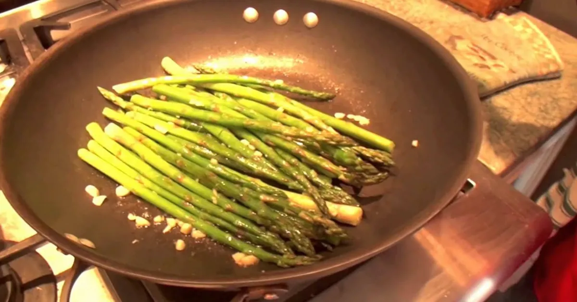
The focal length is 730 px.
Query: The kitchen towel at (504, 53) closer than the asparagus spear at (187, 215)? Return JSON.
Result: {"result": false}
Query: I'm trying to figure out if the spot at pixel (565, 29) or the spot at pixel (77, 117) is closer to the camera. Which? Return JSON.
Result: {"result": "spot at pixel (77, 117)"}
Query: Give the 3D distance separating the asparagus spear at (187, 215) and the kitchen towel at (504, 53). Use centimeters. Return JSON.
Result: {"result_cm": 29.9}
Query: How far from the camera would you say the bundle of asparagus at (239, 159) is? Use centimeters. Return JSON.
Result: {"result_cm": 50.5}
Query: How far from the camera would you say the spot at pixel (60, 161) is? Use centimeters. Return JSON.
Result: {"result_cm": 50.5}
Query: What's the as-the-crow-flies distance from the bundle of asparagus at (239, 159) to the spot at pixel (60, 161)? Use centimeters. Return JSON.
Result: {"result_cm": 12.4}
